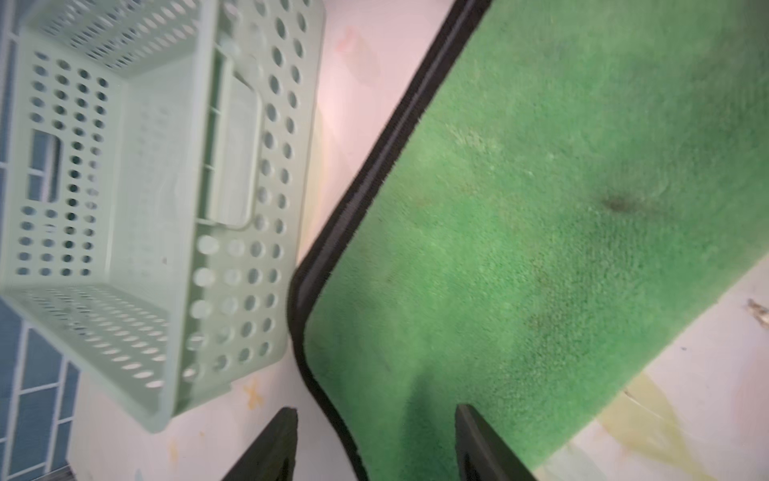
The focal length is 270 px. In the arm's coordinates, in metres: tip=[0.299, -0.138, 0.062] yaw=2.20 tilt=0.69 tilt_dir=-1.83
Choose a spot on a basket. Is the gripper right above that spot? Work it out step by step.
Basket: pixel (164, 99)
Where the gripper would land: (426, 355)
Gap right in the picture ≈ -0.274 m
Gap up in the picture ≈ 0.205 m
Picture right, in the arm's axes = (cos(yaw), sin(yaw)) = (cos(2.20), sin(2.20)) = (-0.589, 0.808)
Picture up, in the arm's axes = (-sin(yaw), cos(yaw)) = (-0.808, -0.589)
Move = gap right × picture right + gap up × picture up = -0.274 × (-0.589, 0.808) + 0.205 × (-0.808, -0.589) = (-0.004, -0.342) m
New position = tip + move = (0.299, -0.138) + (-0.004, -0.342) = (0.295, -0.480) m
Distance to move = √((-0.004)² + (-0.342)²) = 0.342 m
Lined up (within 0.02 m)? 0.342 ≥ 0.02, so no
